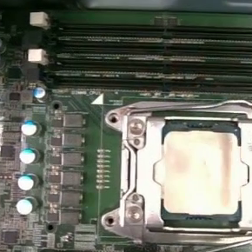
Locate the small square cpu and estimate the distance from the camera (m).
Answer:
[201,172], 0.180 m

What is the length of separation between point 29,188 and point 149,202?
0.063m

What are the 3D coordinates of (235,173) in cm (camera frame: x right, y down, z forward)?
(5.7, 2.5, 18.0)

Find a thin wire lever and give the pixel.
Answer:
[209, 250]

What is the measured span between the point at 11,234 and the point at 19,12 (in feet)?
0.408

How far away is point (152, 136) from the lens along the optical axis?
0.184m

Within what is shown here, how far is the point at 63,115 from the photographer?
0.190 meters

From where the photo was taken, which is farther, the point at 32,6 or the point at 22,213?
the point at 32,6

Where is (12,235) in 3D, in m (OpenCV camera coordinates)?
(-0.061, 0.059, 0.183)

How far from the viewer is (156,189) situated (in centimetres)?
18.0

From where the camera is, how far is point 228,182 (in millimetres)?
180

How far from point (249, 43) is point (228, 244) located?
0.365ft

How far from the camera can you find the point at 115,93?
7.58 inches

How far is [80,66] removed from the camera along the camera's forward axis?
7.50 inches

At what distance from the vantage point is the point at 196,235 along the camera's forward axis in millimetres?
183

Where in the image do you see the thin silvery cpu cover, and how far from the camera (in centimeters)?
(140, 167), 18.3 centimeters

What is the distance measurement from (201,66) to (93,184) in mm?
88

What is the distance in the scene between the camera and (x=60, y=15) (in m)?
0.195
